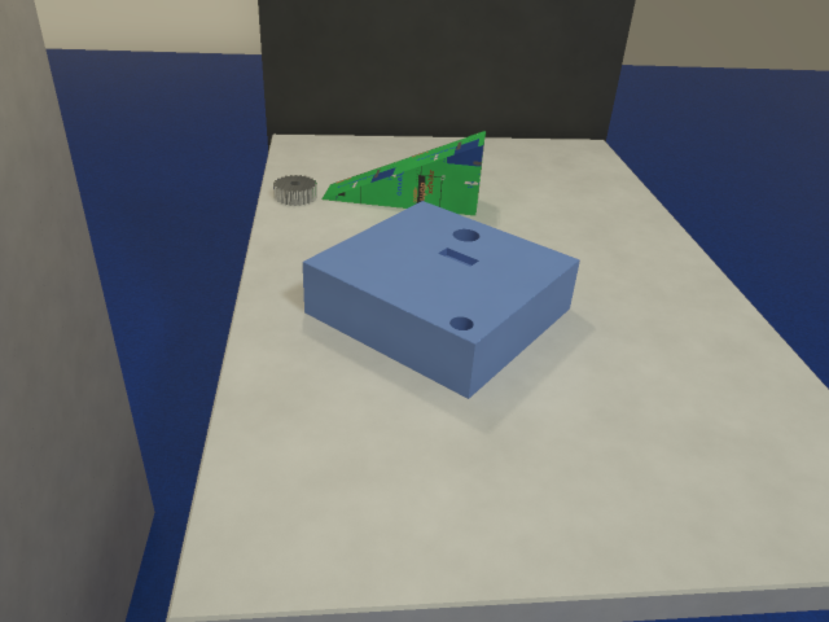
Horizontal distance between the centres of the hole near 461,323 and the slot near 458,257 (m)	0.11 m
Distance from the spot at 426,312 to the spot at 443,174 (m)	0.31 m
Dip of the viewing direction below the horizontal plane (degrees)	34 degrees
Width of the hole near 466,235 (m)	0.03 m
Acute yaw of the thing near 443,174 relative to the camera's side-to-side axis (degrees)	8 degrees
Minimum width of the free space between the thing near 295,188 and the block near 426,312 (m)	0.17 m
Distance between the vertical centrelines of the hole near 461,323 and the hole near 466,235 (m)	0.16 m
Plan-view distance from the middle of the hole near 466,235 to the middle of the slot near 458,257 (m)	0.05 m
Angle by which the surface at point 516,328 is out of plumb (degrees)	0 degrees
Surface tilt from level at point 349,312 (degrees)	90 degrees
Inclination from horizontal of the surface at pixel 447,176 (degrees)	90 degrees
